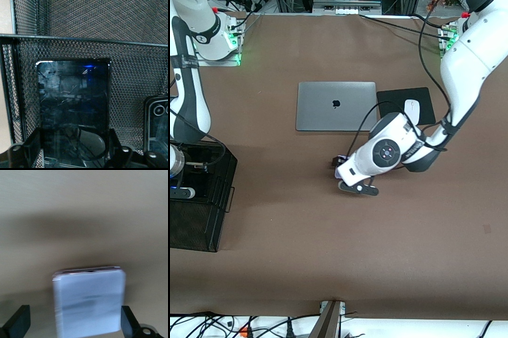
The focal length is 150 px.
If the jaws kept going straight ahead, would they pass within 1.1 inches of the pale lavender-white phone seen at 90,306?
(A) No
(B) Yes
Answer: B
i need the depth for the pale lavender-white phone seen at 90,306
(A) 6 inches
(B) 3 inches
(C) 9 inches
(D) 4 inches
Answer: A
